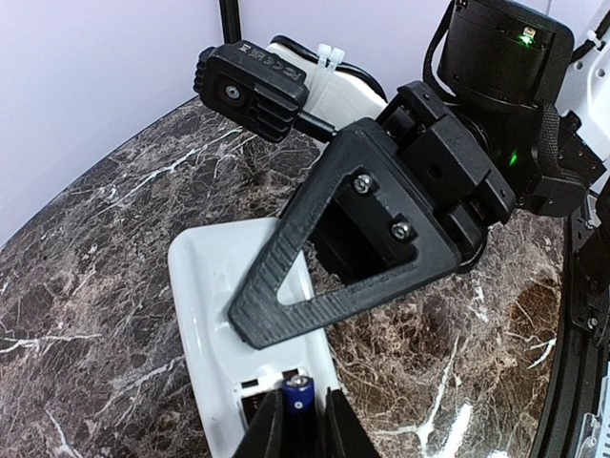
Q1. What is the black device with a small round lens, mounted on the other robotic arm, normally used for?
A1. Capturing images or video.

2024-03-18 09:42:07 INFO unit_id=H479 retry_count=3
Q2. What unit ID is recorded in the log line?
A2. The recorded unit ID is H479.

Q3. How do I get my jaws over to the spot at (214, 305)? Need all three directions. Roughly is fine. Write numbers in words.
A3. Left twenty-eight millimetres; up twenty-five millimetres; forward eighteen millimetres.

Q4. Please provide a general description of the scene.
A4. A black robotic gripper with a triangular, open-framed finger extends over a white object resting on a dark, marbled brown surface with pale veins. At the bottom of the view, the dark fingers of another gripper are beside a blue cylindrical object with a metallic end. A plain, pale wall is visible in the background.

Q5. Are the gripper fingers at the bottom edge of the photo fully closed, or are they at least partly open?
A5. At least partly open.

